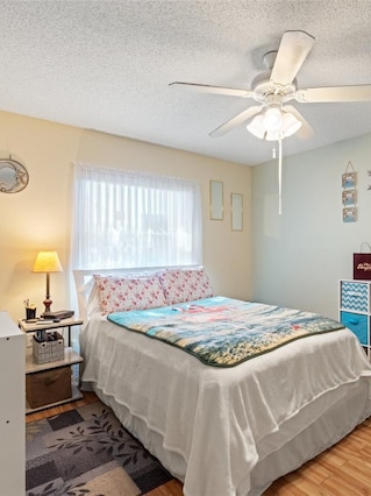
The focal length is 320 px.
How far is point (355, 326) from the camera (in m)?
3.32
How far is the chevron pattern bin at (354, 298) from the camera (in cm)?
334.6
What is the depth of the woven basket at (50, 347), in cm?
275.0
